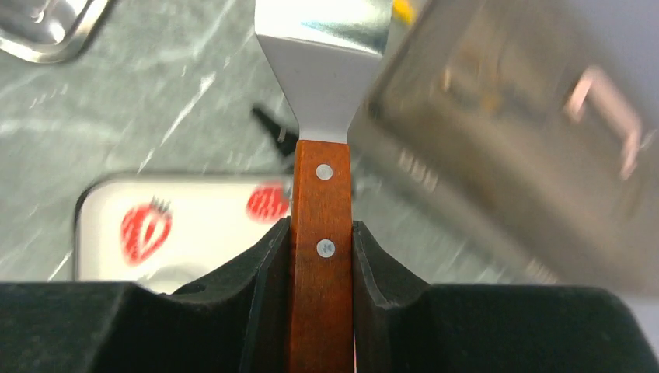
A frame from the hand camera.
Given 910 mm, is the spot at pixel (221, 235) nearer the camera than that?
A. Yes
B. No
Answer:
A.
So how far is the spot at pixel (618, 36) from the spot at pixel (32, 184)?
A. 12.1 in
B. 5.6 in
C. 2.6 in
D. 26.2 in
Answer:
D.
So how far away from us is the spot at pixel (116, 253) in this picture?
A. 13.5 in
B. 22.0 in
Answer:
A.
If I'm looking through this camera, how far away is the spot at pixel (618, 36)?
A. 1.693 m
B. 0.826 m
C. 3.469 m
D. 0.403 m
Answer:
D.
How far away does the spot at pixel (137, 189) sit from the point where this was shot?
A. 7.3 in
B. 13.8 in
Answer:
B.
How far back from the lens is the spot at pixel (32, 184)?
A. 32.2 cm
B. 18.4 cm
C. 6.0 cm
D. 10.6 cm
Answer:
A.
